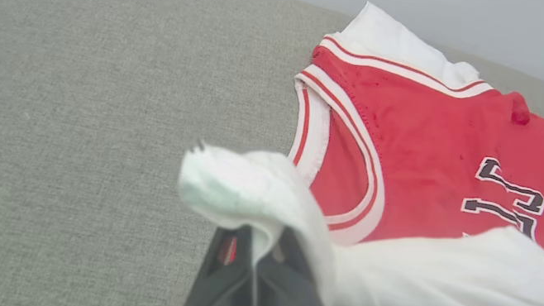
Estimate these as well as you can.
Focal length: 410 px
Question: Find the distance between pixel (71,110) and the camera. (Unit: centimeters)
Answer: Depth: 25.8 cm.

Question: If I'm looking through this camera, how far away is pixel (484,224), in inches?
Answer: Looks like 10.7 in.

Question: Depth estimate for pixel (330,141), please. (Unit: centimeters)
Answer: It's 29.1 cm away.

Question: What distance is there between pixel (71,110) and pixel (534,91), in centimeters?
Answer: I get 45.9 cm.

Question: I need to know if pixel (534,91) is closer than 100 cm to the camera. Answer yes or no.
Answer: yes

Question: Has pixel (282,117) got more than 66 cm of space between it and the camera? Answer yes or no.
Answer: no

